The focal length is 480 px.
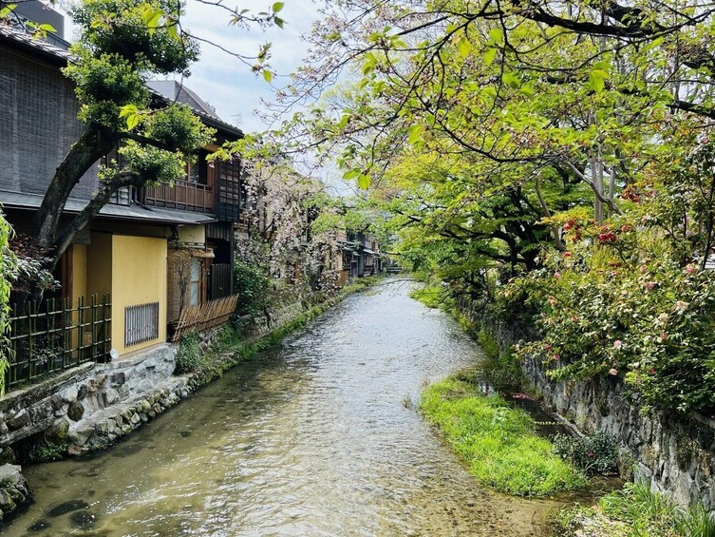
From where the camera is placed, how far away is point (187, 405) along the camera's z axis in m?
11.8

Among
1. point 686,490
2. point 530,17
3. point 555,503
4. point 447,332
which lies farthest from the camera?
point 447,332

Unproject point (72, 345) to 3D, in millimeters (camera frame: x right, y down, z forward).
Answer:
(-5757, 1554, 9722)

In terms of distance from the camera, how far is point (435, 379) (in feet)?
46.8

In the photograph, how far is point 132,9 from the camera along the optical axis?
7667 mm

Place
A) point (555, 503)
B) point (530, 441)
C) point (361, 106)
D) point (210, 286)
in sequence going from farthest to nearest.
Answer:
point (210, 286)
point (530, 441)
point (555, 503)
point (361, 106)

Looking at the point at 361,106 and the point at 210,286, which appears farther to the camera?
the point at 210,286

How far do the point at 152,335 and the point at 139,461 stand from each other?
475 cm

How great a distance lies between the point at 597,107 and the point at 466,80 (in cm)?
380

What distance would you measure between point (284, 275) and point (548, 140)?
19.3 metres

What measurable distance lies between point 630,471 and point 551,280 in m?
3.61

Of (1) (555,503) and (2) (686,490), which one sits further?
(1) (555,503)

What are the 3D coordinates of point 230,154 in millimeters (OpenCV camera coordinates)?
(-1345, -1204, 5081)

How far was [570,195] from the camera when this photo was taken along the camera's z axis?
1264 cm

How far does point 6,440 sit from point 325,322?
18591mm

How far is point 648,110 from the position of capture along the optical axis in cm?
601

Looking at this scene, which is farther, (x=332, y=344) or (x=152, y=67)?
(x=332, y=344)

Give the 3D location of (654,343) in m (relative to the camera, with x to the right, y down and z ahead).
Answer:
(3.58, 0.90, 5.78)

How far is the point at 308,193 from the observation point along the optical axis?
25974 millimetres

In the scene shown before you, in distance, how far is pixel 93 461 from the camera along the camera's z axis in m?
8.29

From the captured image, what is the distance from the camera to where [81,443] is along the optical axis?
8.60m

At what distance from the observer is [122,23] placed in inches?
320

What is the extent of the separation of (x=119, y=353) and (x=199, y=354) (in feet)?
12.0
